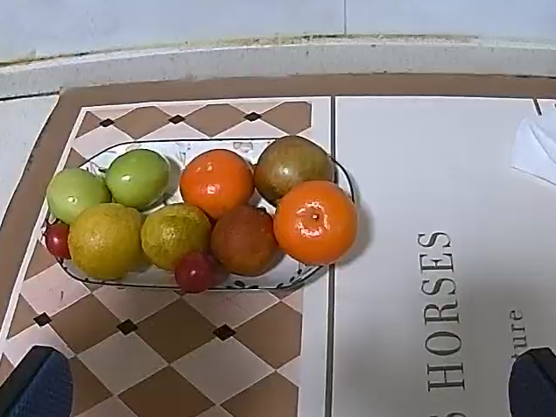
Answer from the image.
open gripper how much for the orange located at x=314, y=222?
60 mm.

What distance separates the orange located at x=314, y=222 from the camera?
384 mm.

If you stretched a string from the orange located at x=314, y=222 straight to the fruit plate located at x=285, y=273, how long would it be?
65 mm.

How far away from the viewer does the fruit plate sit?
428 mm.

